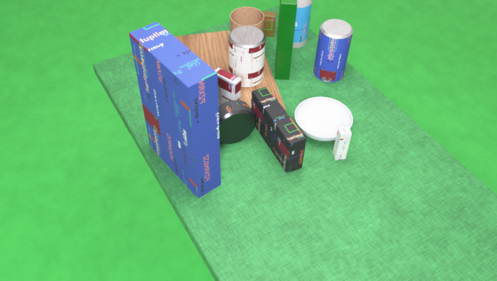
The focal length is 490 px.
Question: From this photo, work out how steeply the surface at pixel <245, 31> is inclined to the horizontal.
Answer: 0 deg

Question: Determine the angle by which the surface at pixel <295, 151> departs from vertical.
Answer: 0 deg

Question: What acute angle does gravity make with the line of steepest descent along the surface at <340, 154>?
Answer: 0 deg

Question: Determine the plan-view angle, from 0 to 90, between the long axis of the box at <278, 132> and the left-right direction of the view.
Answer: 64 deg

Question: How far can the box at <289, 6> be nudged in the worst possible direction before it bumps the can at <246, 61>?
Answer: 2.5 centimetres

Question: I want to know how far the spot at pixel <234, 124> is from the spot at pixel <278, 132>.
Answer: 8.4 centimetres

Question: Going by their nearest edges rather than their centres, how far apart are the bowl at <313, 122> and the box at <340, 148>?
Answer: 1.2 centimetres

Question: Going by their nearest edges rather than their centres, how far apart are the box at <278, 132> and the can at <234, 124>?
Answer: 0.9 centimetres

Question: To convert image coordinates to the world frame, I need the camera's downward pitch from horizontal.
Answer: 47 deg

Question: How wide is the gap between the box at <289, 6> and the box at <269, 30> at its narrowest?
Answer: 9.3 centimetres

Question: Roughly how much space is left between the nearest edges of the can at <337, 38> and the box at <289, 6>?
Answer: 5.3 centimetres

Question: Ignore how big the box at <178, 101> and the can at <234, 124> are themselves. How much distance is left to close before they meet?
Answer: 4.0 centimetres

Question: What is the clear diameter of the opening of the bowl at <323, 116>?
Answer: 10.9 centimetres

